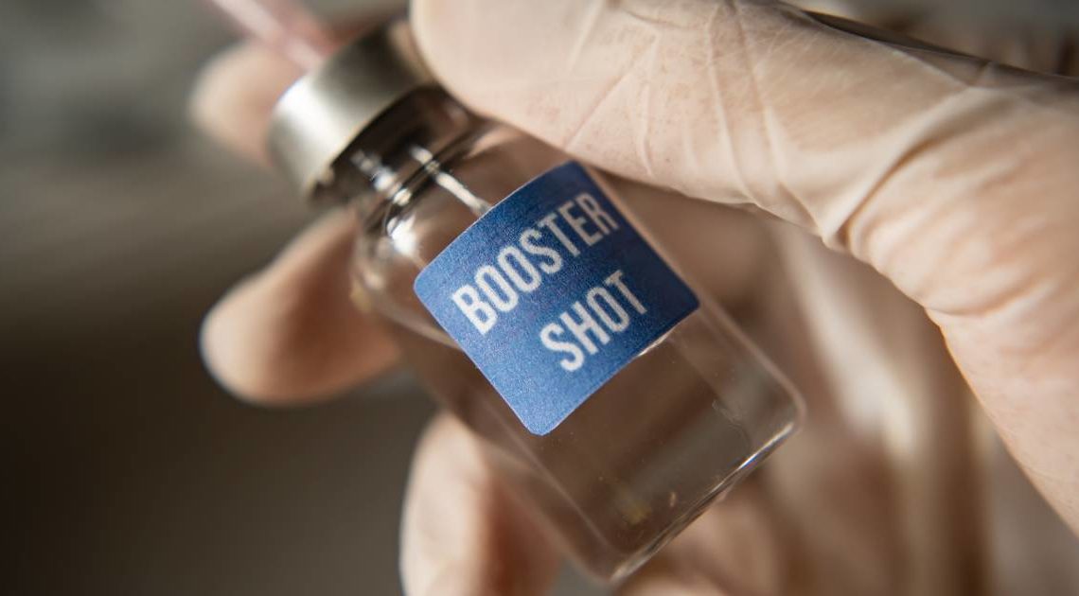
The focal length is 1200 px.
[request] Please work out how wide the blue label at (552, 295) is. In millimetres, please.
[reply] 20mm
[request] Please work out how wide the glass vial at (442, 195) is. In millimetres, please.
[reply] 25mm
[request] How much does the vial neck at (400, 148) measure along its longest side? In millimetres, please.
[reply] 15mm
